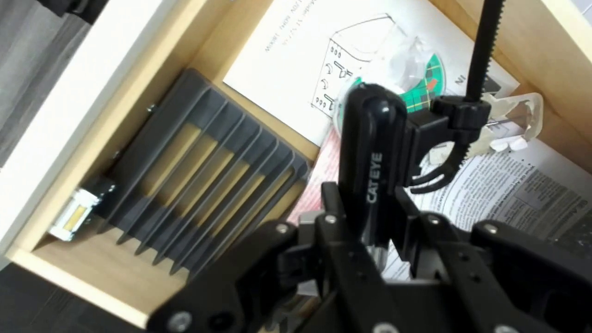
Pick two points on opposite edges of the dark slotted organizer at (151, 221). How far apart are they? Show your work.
Actual span ≈ 15.0 cm
Opposite edges: (142, 251), (250, 116)
Span in pixels = √((250 − 142)² + (251 − 116)²) = 173 px
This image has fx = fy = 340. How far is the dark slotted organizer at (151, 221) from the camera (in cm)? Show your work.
Depth = focal length × actual span ÷ span in pixels = 340 × 15.0 ÷ 173 = 29.5 cm
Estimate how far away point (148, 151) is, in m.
0.272
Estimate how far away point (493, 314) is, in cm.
7.4
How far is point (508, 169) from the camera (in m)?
0.316
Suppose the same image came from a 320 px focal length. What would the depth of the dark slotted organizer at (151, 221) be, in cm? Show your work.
Depth = focal length × actual span ÷ span in pixels = 320 × 15.0 ÷ 173 = 27.7 cm
